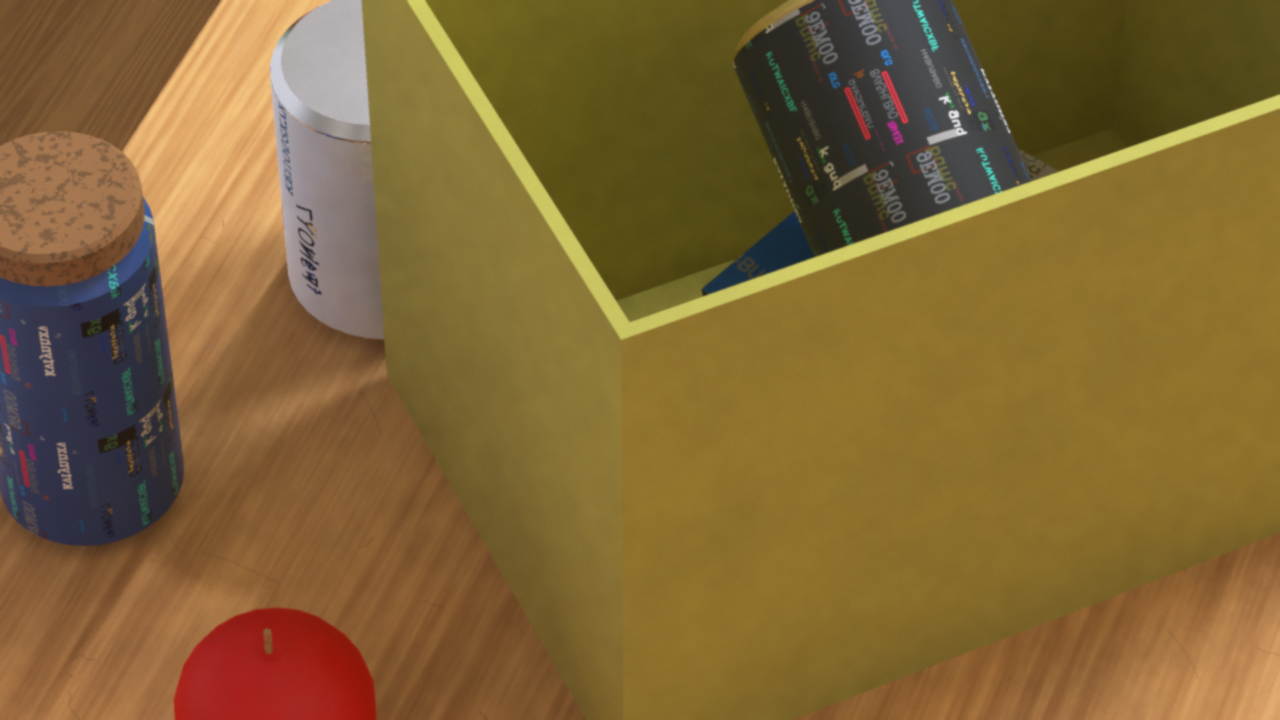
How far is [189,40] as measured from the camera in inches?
112.39

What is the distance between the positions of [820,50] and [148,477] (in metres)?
0.284

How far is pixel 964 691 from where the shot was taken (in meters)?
1.438

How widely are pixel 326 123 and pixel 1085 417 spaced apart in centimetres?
28.3

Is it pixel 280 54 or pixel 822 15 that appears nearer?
pixel 822 15

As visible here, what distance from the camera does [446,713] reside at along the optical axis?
1.432 meters

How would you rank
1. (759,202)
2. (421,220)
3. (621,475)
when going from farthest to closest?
1. (759,202)
2. (421,220)
3. (621,475)

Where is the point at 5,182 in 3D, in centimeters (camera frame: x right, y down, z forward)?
(-20.6, -5.8, 139.1)

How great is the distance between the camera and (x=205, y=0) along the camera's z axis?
113.41 inches

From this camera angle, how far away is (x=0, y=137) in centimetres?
279.5

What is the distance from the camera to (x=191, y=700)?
1375 millimetres

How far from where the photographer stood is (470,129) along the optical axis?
52.15 inches

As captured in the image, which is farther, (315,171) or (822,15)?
(315,171)

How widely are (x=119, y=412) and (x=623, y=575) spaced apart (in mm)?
201

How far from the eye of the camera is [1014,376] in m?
1.349

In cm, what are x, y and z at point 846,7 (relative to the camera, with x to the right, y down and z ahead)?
(6.6, -11.2, 135.9)

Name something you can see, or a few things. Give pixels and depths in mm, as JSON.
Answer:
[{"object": "jar", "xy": [82, 345], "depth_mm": 1398}]

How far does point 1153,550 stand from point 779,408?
0.677ft
